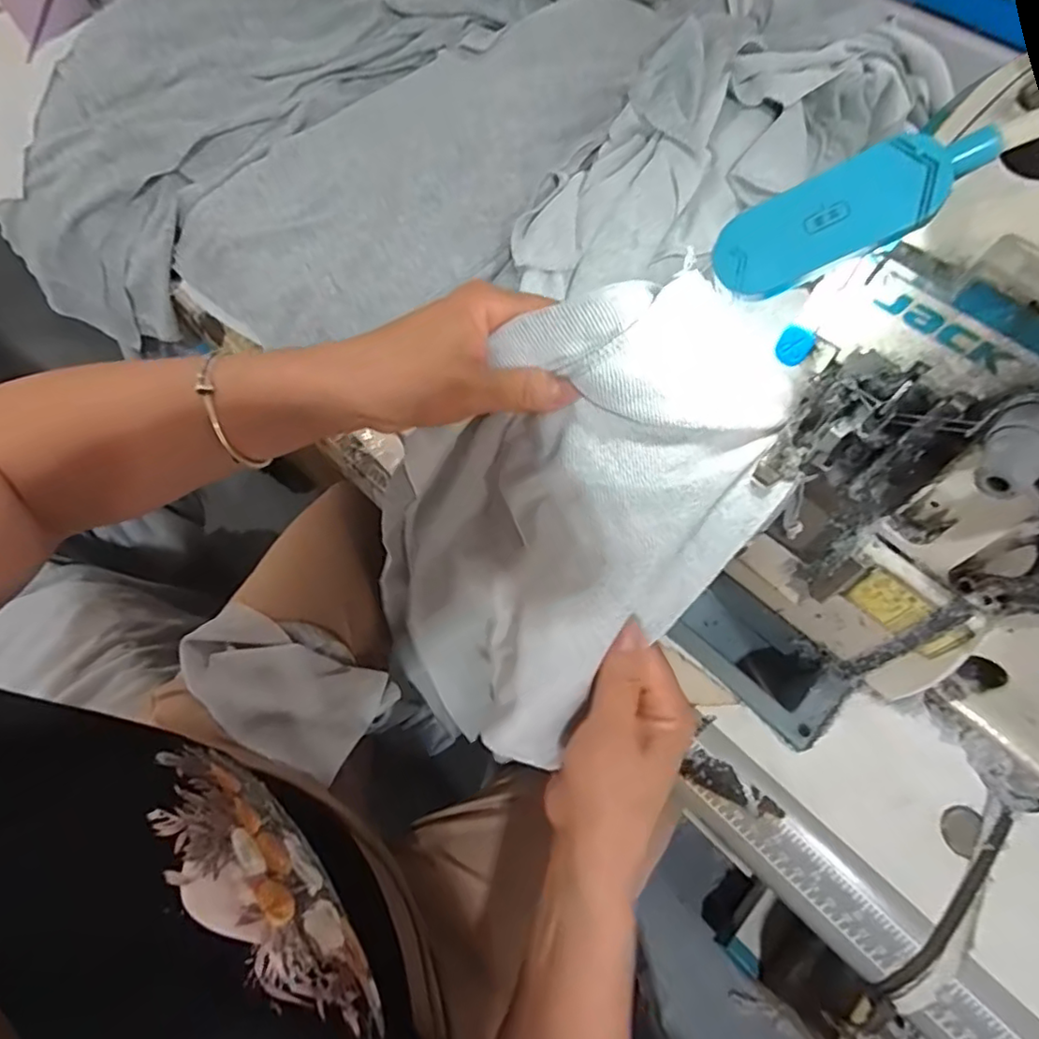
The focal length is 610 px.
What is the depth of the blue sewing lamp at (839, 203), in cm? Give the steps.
Opposite edges: (716, 278), (1000, 135)
True size ~ 11.4 cm
Size in pixels = sqrt((1000 - 716)**2 + (278 - 135)**2) = 318 px
Depth = focal length * true size / size in pixels = 610 * 11.4 / 318 = 21.9 cm
